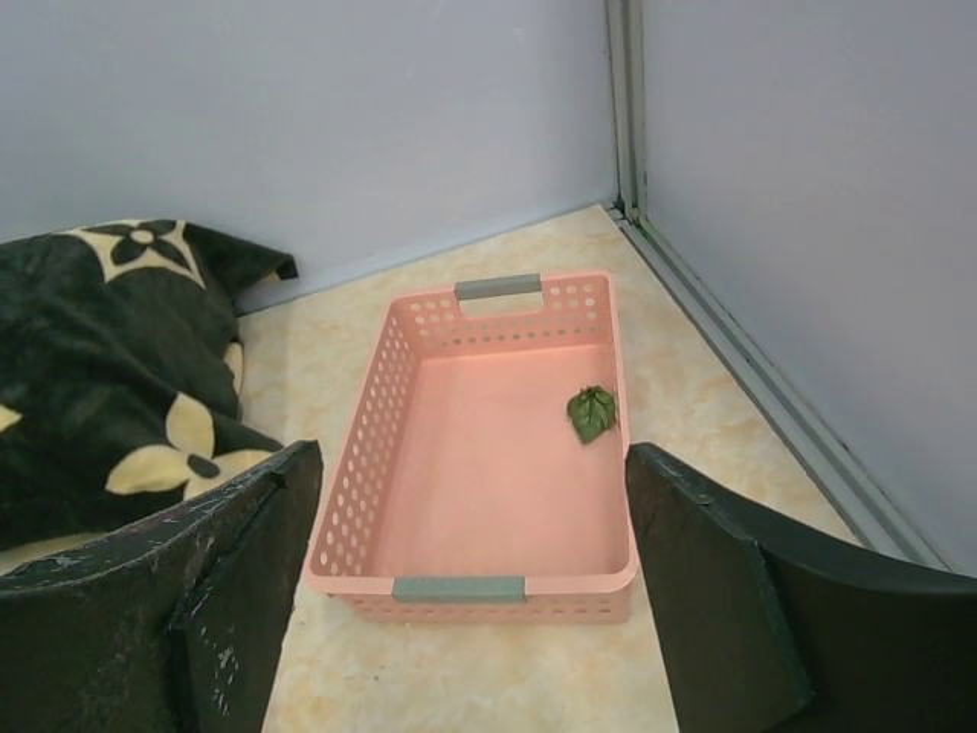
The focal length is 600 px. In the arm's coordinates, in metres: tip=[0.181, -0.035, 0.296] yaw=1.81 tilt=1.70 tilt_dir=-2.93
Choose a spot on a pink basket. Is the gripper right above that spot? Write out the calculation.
Pink basket: at (469, 510)
Where the gripper would land: below the image
Offset right in the image ≈ -0.072 m
Offset up in the image ≈ 0.181 m
Image right, in the arm's axes = (cos(yaw), sin(yaw)) = (cos(1.81), sin(1.81)) = (-0.237, 0.972)
Image up, in the arm's axes = (-sin(yaw), cos(yaw)) = (-0.972, -0.237)
Move = offset right × image right + offset up × image up = -0.072 × (-0.237, 0.972) + 0.181 × (-0.972, -0.237) = (-0.159, -0.113) m
New position = tip + move = (0.181, -0.035) + (-0.159, -0.113) = (0.022, -0.148) m
Length of the move = √((-0.159)² + (-0.113)²) = 0.195 m
Lined up (within 0.02 m)? 0.195 ≥ 0.02, so no
